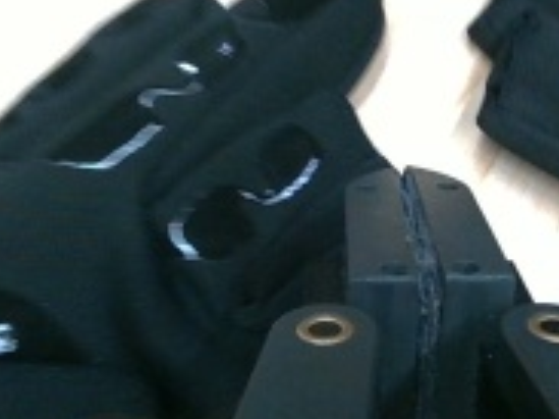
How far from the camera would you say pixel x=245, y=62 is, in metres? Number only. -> 0.133
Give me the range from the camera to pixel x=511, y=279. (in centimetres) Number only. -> 8.0
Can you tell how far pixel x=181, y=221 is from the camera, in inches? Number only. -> 4.5
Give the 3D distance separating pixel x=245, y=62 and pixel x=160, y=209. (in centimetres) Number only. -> 3.6
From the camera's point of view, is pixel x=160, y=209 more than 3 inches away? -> Yes
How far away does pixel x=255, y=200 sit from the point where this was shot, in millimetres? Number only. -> 118
